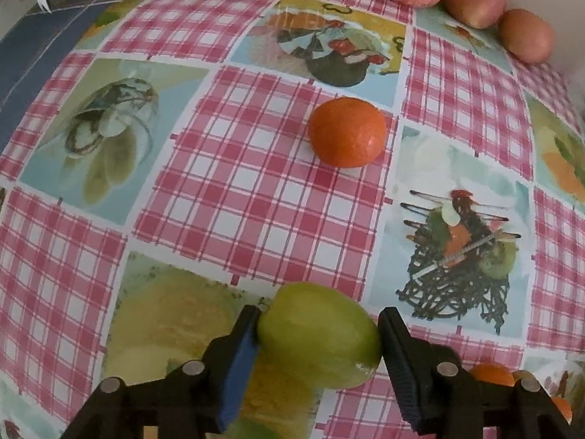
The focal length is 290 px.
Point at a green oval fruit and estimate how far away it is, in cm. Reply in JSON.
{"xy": [319, 336], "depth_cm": 9.3}
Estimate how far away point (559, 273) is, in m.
0.16
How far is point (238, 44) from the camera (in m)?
0.16
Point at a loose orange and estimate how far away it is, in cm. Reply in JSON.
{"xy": [347, 132], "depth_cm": 12.7}
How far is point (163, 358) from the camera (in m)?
0.12
